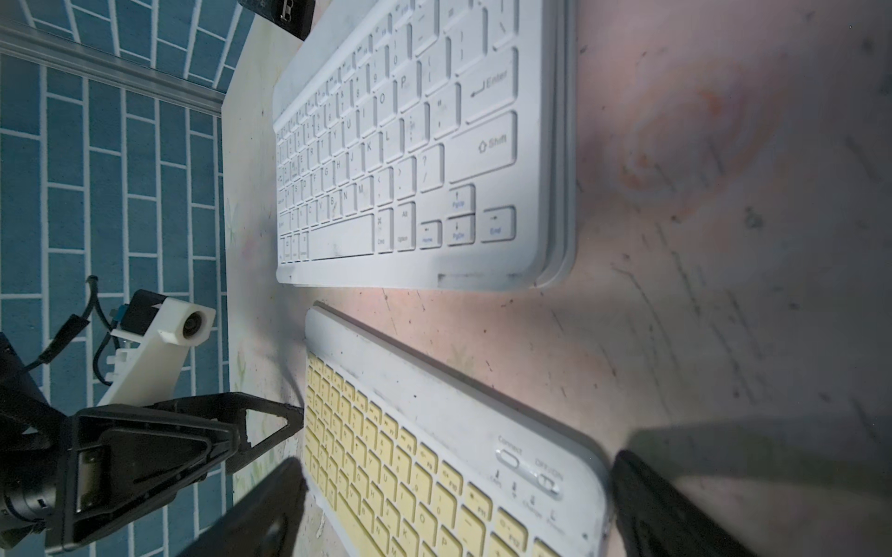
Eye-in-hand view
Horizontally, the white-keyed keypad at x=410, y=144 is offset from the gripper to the left.
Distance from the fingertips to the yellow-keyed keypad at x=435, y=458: 6.3 cm.
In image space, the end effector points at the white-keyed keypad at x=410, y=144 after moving up.
